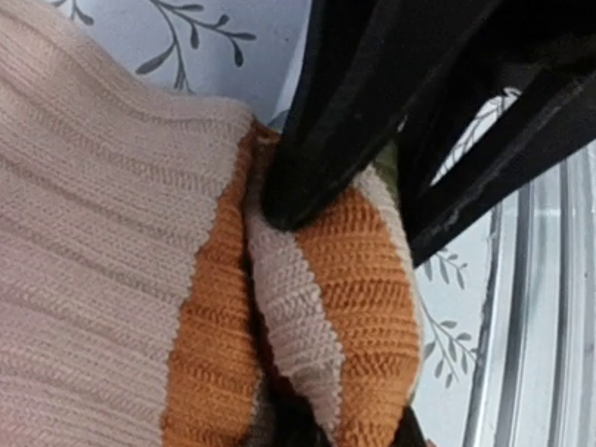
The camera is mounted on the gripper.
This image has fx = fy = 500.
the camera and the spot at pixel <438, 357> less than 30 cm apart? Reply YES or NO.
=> YES
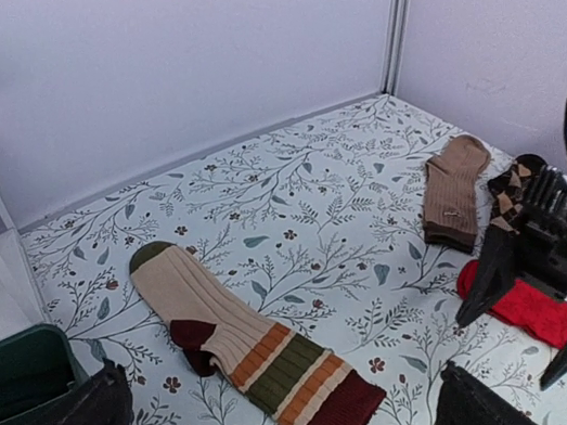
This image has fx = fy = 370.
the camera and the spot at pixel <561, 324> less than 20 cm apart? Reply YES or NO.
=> NO
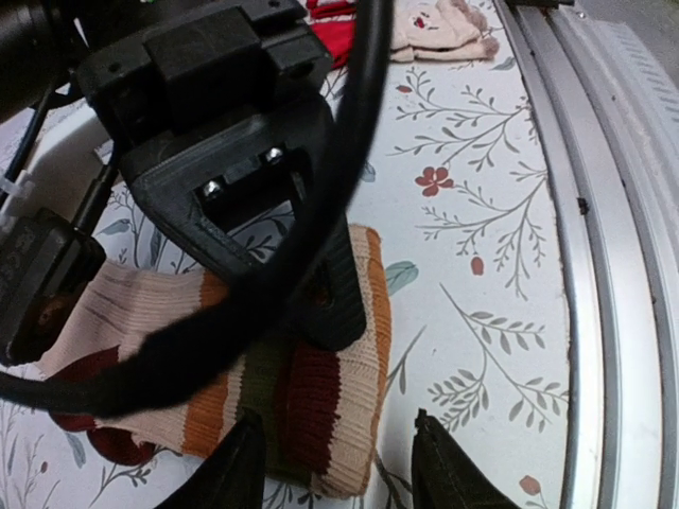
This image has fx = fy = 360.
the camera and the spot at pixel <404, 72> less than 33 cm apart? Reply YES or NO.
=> YES
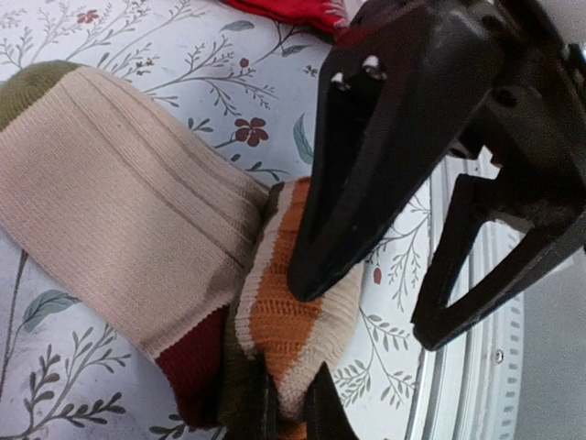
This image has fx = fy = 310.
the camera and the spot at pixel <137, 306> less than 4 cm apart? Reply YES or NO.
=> NO
